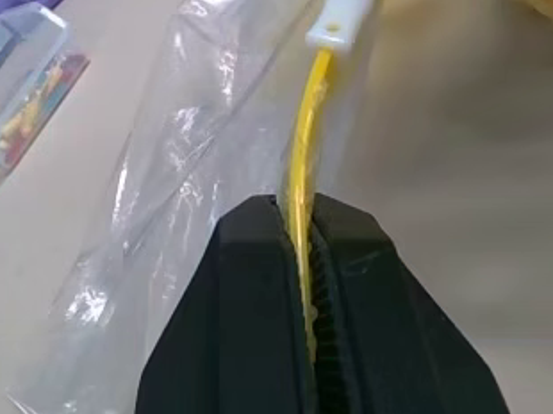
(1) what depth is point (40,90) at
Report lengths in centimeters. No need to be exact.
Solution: About 44 centimeters from the camera.
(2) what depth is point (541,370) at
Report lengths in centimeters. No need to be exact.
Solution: About 12 centimeters from the camera.
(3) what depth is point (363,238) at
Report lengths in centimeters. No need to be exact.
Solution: About 8 centimeters from the camera.
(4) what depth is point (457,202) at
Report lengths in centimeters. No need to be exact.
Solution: About 15 centimeters from the camera.
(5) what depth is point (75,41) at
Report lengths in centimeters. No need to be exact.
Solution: About 47 centimeters from the camera.
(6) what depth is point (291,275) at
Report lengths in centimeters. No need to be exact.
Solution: About 7 centimeters from the camera.
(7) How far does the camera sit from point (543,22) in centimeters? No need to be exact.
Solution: Looks like 17 centimeters.
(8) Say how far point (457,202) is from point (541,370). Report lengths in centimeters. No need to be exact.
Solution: Around 4 centimeters.
